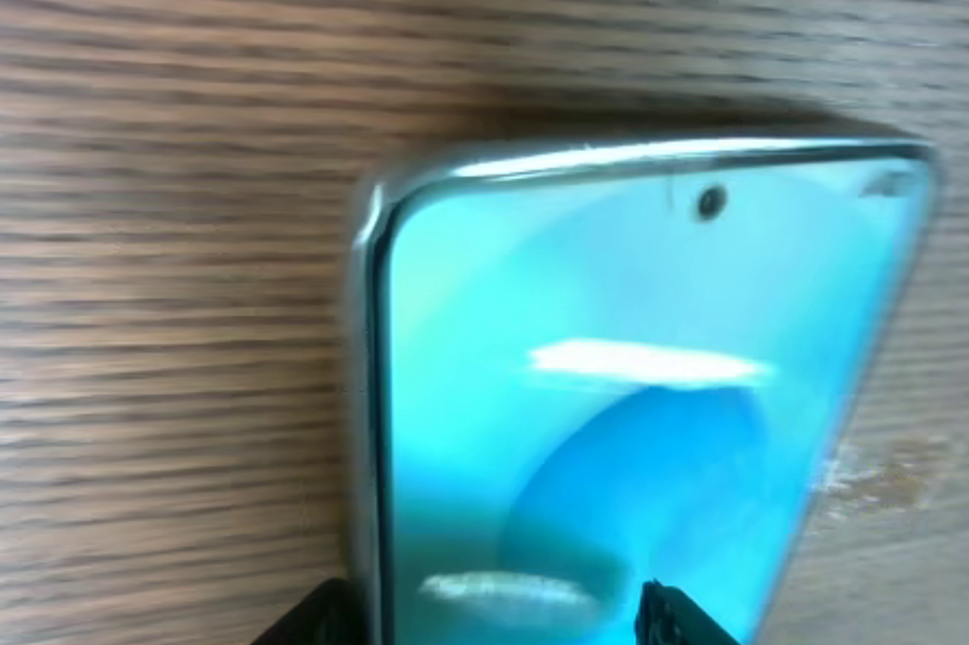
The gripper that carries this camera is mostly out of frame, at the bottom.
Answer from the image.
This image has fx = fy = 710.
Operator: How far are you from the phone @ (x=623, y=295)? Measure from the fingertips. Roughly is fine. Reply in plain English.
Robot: From the fingertips, the distance to the phone @ (x=623, y=295) comes to 5 centimeters.
